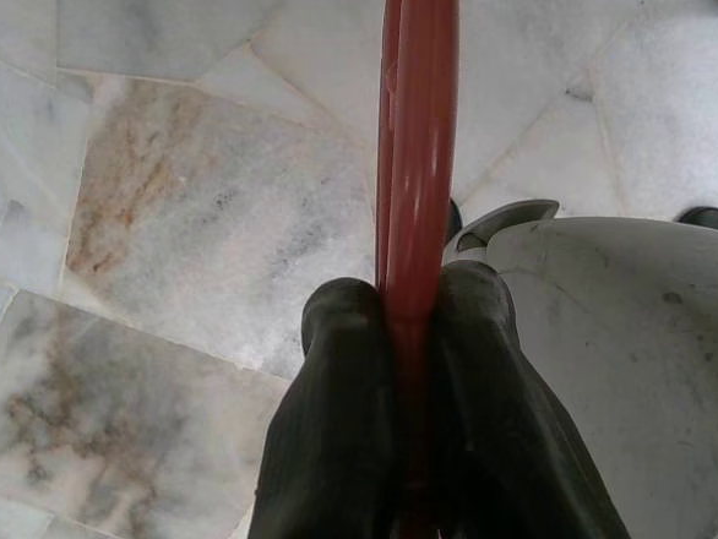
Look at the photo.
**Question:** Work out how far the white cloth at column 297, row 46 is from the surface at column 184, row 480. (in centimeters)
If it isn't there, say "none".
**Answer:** none

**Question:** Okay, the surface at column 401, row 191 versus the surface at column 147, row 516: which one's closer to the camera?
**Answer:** the surface at column 401, row 191

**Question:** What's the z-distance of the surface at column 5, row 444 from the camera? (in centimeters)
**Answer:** 72.7 cm

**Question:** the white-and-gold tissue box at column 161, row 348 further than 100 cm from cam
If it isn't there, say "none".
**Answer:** none

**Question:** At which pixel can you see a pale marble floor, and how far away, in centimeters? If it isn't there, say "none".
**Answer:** column 177, row 214, 64.1 cm

